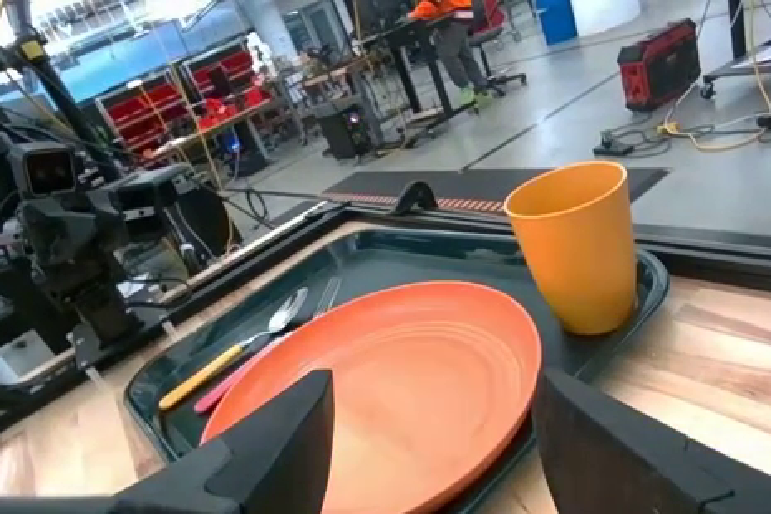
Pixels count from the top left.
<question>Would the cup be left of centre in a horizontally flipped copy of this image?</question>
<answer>Yes.</answer>
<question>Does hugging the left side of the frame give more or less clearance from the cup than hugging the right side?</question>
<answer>More.</answer>
